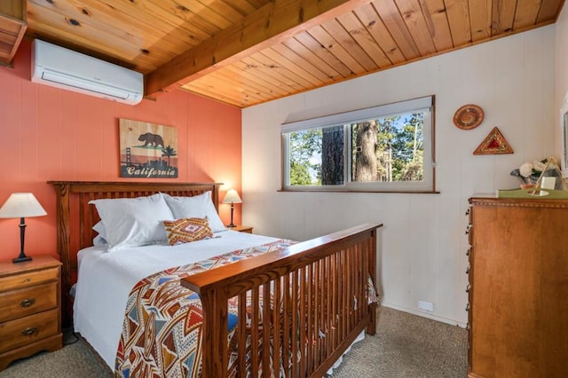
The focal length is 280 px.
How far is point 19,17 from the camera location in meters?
1.51

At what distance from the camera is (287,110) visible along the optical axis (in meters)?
3.36

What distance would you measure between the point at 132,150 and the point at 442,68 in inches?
115

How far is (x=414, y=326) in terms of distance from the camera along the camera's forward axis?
226 centimetres

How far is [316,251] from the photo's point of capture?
1438 millimetres

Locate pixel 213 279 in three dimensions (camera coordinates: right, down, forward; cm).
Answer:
(-23, 30, 92)

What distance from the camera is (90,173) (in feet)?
8.15

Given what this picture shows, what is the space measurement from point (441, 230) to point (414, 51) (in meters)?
1.50

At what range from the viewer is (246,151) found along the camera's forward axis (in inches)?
150

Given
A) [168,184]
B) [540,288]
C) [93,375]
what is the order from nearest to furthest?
1. [540,288]
2. [93,375]
3. [168,184]

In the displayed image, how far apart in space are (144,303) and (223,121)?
8.80ft

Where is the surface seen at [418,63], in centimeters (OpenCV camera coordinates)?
(118, -110, 242)

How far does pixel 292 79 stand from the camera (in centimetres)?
288

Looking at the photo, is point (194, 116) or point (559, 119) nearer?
point (559, 119)

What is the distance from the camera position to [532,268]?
128cm

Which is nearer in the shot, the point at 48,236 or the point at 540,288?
the point at 540,288

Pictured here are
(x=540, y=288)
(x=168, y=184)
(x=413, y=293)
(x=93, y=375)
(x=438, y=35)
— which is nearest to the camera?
(x=540, y=288)

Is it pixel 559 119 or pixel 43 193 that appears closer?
pixel 559 119

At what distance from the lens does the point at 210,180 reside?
11.4 feet

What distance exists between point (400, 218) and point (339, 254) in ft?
3.57

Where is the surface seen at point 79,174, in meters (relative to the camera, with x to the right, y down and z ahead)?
(-1.79, -0.13, 2.41)

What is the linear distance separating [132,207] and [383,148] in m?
2.37

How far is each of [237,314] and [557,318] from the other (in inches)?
55.7
